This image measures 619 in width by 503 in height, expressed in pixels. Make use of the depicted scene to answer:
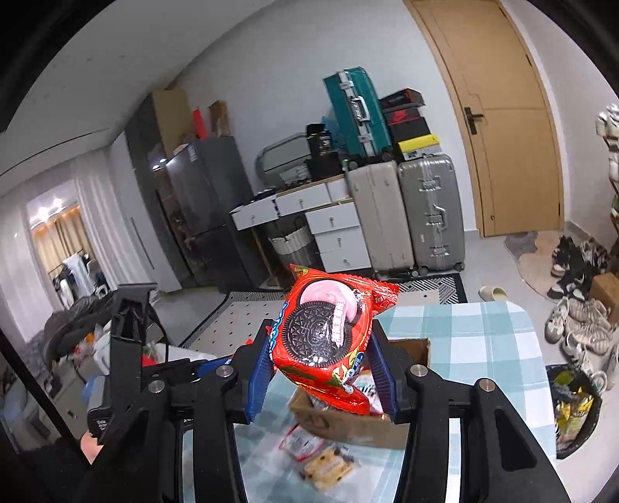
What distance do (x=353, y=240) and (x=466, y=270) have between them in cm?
82.0

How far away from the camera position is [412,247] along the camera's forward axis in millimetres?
1505

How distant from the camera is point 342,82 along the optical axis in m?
1.154

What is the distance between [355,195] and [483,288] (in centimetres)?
97.5

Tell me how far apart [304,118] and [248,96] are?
0.651 m

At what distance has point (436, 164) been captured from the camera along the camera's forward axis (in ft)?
3.738

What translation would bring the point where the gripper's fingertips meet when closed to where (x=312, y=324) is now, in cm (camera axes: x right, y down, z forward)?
(-0.5, -1.3, -3.2)

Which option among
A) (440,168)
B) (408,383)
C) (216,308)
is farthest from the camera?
(216,308)

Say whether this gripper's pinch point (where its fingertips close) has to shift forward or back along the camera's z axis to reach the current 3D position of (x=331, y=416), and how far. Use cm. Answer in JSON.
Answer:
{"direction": "forward", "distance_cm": 15.8}

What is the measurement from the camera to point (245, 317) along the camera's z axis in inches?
70.10

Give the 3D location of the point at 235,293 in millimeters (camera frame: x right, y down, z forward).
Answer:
(-841, 248, 2224)

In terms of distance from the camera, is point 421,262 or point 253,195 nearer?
point 421,262

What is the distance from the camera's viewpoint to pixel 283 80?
5.188ft

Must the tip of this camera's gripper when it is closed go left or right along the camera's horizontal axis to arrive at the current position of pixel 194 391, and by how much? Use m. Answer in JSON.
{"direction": "left", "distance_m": 0.043}

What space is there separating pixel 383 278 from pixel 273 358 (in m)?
1.631

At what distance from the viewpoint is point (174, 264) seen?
256.1 cm

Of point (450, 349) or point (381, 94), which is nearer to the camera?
point (450, 349)

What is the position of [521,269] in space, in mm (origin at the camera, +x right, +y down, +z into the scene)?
(1345, 9, 1175)

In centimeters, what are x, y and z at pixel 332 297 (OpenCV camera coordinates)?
(0.5, 1.3, 10.6)

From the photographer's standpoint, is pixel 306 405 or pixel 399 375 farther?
pixel 306 405

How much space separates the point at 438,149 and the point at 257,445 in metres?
1.608

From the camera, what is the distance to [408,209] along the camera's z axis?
4.449 ft

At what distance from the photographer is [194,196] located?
1855mm

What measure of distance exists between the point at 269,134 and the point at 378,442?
2234mm

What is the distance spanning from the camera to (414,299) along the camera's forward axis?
135.3 centimetres

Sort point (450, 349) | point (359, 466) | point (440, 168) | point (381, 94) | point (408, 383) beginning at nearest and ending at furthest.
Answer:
1. point (408, 383)
2. point (359, 466)
3. point (450, 349)
4. point (440, 168)
5. point (381, 94)

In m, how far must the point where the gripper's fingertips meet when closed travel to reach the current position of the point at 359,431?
0.264
